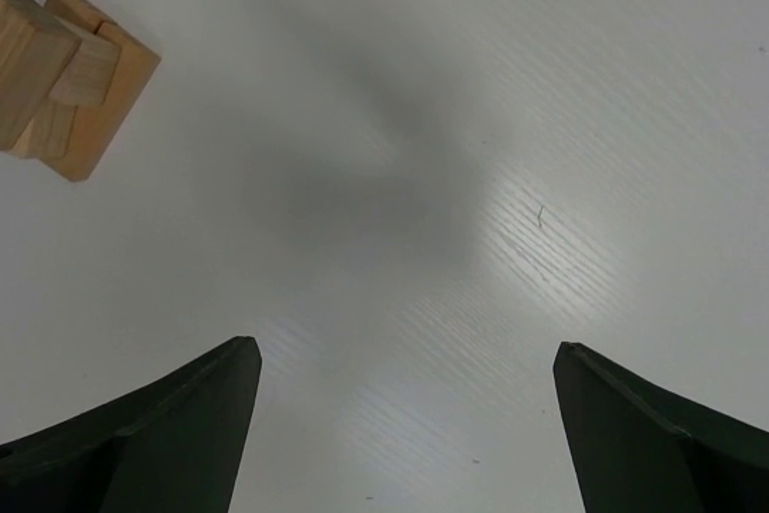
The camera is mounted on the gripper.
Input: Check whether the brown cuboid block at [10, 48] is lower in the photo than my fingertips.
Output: no
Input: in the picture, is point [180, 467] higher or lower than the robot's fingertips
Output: lower
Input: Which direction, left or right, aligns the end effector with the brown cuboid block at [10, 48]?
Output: left
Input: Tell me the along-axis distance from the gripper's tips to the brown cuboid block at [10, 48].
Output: 11.3 cm
